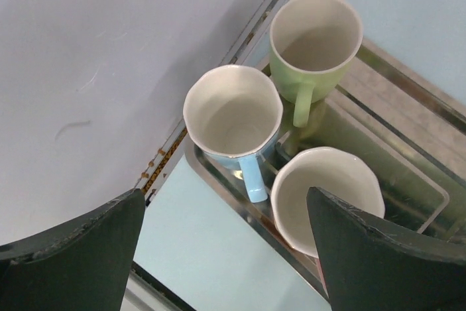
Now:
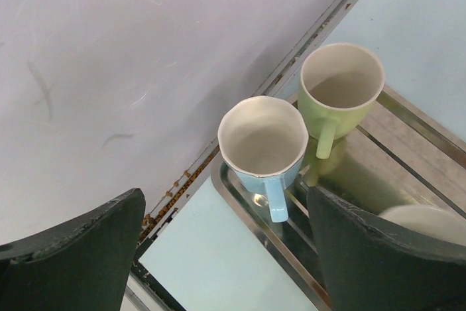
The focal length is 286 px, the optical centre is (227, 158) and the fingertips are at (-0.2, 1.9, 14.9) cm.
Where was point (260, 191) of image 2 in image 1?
[237, 168]
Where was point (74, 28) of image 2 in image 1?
out of view
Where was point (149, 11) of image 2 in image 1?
out of view
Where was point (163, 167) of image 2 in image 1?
[134, 150]
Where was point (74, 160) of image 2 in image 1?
[24, 159]
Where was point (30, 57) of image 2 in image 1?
out of view
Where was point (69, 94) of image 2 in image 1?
out of view
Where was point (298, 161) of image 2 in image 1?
[274, 134]
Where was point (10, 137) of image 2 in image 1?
out of view
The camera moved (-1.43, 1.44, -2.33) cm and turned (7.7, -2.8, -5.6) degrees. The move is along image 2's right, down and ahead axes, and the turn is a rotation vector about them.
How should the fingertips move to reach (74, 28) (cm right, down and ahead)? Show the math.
In image 1: out of view, so can't triangulate
Depth ~ 19.1 cm
Right of the camera = (x - centre x) * depth / focal length = (74 - 227) * 19.1 / 286 = -10.2 cm
Down from the camera = (y - centre y) * depth / focal length = (28 - 158) * 19.1 / 286 = -8.7 cm
Offset = (right, down, depth) - fingertips = (-10.2, -8.7, 19.1) - (-0.2, 1.9, 14.9) = (-10.0, -10.6, 4.2) cm
Is that point where the fingertips would close? no
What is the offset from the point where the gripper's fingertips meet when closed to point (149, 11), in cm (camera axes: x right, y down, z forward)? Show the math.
In image 1: out of view, so can't triangulate
Depth ~ 22.8 cm
Right of the camera = (x - centre x) * depth / focal length = (149 - 227) * 22.8 / 286 = -6.2 cm
Down from the camera = (y - centre y) * depth / focal length = (11 - 158) * 22.8 / 286 = -11.7 cm
Offset = (right, down, depth) - fingertips = (-6.2, -11.7, 22.8) - (-0.2, 1.9, 14.9) = (-6.0, -13.6, 7.9) cm
Is that point where the fingertips would close? no
